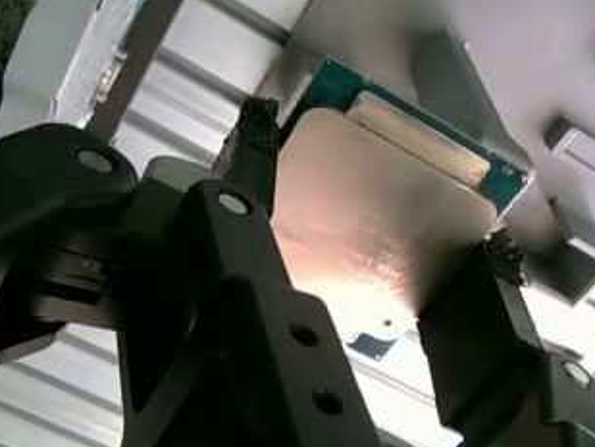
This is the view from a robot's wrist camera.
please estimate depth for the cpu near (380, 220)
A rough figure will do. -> ~14 cm
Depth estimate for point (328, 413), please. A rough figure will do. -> ~8 cm
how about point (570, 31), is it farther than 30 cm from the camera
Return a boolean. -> True
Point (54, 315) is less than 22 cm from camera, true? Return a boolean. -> True
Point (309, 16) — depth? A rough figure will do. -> ~38 cm
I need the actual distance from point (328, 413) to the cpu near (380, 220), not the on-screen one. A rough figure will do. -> ~7 cm
